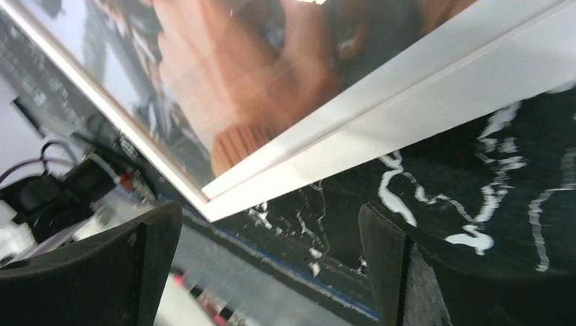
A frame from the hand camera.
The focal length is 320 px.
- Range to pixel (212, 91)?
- 0.211 m.
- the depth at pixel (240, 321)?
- 0.786 m.
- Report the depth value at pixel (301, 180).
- 0.213 m.
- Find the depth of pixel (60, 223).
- 0.434 m.
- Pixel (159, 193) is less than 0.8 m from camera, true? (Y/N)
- Y.
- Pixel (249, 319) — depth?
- 0.710 m.
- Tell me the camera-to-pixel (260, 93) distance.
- 0.185 m.
